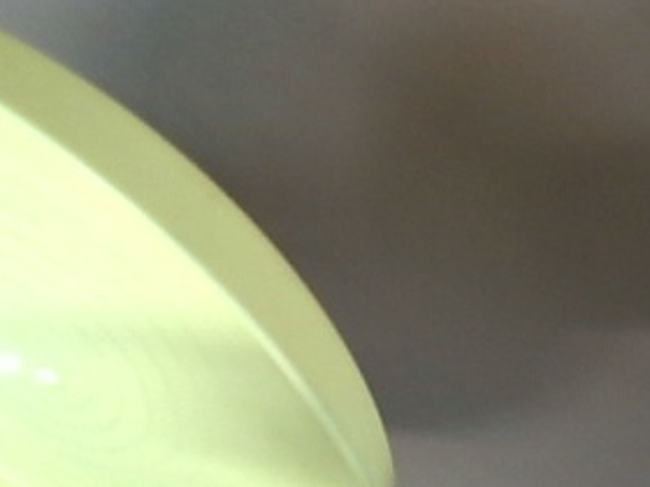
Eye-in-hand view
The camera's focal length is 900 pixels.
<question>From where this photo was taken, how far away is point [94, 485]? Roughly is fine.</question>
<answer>The depth is 8 inches.</answer>
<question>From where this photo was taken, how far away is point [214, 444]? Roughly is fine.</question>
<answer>The depth is 7 inches.</answer>
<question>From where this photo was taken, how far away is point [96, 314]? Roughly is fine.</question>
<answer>The depth is 7 inches.</answer>
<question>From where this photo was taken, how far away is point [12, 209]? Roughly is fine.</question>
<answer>The depth is 6 inches.</answer>
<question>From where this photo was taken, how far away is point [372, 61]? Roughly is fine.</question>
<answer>The depth is 10 inches.</answer>
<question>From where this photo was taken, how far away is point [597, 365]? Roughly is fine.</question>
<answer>The depth is 10 inches.</answer>
